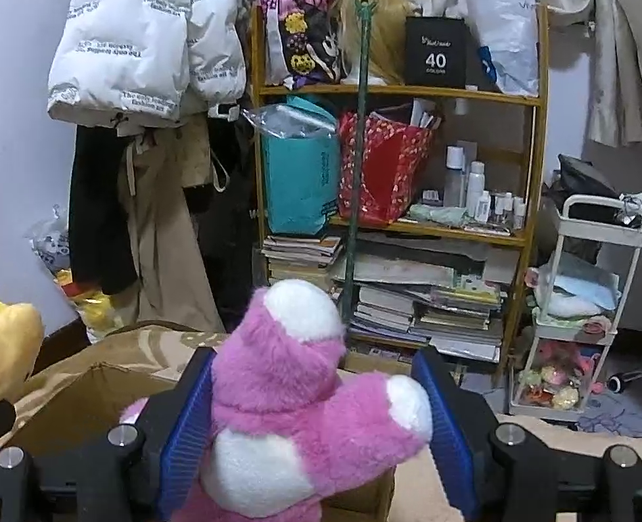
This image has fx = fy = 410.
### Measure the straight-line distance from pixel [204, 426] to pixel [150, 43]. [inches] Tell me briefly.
My estimate is 31.1 inches.

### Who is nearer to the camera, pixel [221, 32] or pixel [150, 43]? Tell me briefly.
Looks like pixel [150, 43].

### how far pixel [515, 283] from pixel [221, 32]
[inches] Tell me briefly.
It's about 36.3 inches.

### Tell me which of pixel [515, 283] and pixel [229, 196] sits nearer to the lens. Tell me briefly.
The closer one is pixel [515, 283].

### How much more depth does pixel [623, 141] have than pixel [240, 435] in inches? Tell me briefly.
Pixel [623, 141] is farther by 27.2 inches.

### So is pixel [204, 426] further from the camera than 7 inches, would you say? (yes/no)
no

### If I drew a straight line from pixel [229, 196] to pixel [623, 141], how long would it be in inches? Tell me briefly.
Somewhere around 43.3 inches.

